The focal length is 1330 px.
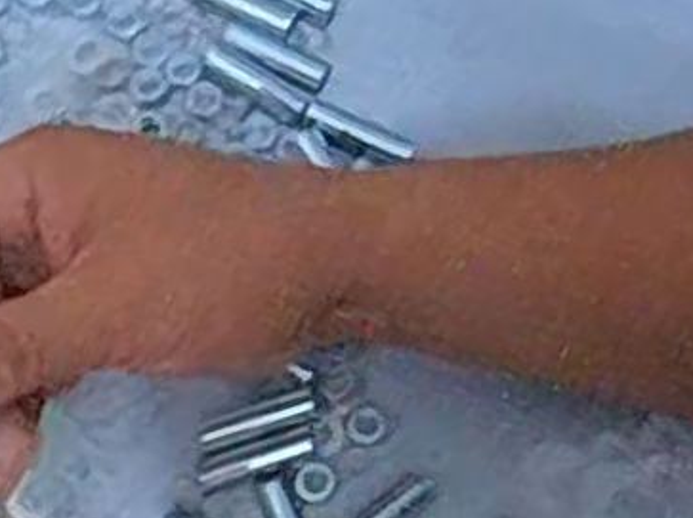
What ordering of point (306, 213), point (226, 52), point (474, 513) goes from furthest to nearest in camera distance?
point (226, 52) > point (474, 513) > point (306, 213)

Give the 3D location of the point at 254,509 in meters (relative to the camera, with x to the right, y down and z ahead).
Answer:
(-0.029, 0.080, 0.421)

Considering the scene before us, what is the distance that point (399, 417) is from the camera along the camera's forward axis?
42.6 cm

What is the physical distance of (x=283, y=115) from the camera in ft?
1.514

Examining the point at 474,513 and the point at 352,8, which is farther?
the point at 352,8

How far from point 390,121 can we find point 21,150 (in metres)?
0.157

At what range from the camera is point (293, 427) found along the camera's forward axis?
1.393ft

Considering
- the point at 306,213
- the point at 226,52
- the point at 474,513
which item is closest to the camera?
the point at 306,213

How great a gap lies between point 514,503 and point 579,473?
0.077 ft

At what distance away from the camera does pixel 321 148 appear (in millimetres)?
454

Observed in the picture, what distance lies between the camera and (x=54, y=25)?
47.9 cm

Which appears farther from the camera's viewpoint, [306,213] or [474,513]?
[474,513]

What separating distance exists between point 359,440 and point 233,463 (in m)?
0.041

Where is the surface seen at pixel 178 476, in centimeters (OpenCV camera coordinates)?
(-5.4, 7.0, 42.4)

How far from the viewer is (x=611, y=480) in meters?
0.427

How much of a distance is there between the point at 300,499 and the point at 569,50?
0.626 ft

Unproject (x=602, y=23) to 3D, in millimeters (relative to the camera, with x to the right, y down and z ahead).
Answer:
(93, -85, 486)

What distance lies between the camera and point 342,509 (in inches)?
16.47

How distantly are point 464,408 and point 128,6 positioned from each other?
0.615 feet

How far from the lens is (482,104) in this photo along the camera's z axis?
0.478m

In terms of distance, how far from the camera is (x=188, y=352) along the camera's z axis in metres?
0.352

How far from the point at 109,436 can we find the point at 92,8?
0.511 ft

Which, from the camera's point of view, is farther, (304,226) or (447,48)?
(447,48)
